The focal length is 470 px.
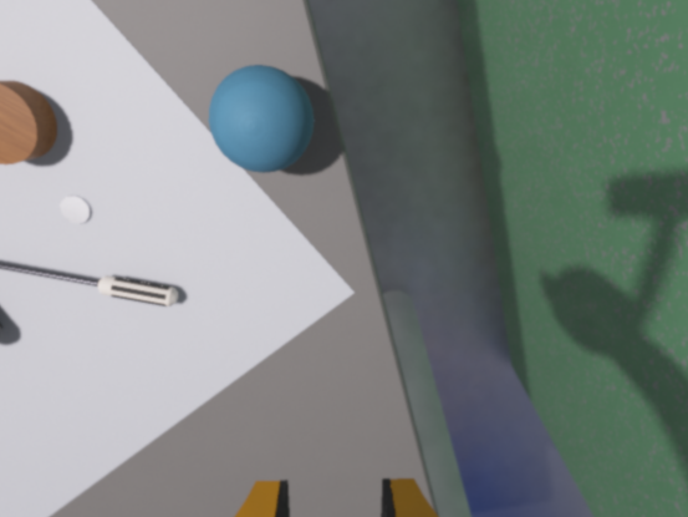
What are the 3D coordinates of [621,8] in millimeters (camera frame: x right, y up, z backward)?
(208, 187, -350)

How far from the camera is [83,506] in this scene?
407 mm

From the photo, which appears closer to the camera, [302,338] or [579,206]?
[302,338]

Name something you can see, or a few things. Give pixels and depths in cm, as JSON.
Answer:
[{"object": "coin", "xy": [75, 208], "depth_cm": 30.3}, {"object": "ball", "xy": [260, 118], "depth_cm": 22.9}, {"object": "screwdriver", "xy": [108, 285], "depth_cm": 31.2}, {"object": "cylinder", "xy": [5, 121], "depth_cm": 26.5}]

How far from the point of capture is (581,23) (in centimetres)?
41.3

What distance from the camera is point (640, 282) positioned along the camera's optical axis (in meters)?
0.418

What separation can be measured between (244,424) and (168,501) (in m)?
0.112

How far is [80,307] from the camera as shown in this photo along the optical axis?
33.3 centimetres

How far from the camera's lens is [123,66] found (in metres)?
0.273

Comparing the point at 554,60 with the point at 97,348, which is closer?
the point at 97,348

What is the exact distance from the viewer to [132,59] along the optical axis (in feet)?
0.890

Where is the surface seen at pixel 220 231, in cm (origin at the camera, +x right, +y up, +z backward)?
(-8.2, 1.8, -31.0)

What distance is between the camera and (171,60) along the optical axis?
27.2 cm

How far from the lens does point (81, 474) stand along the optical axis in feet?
1.287

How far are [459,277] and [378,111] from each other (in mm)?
389

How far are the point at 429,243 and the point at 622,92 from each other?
618 mm

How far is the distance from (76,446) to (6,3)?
32.2 cm
